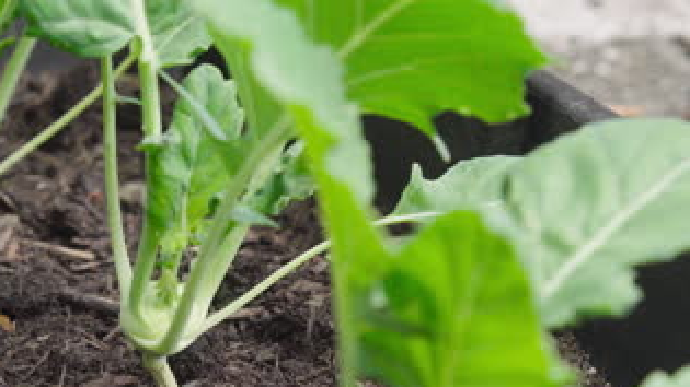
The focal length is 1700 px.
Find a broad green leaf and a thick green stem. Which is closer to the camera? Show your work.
Broad green leaf: pixel (461, 326), depth ≈ 48.2 cm
Thick green stem: pixel (115, 180), depth ≈ 64.9 cm
Comparison: 48.2 < 64.9
Closer to the camera: broad green leaf
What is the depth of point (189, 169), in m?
0.609
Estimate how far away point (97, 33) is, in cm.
60.5
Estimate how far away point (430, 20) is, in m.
0.523
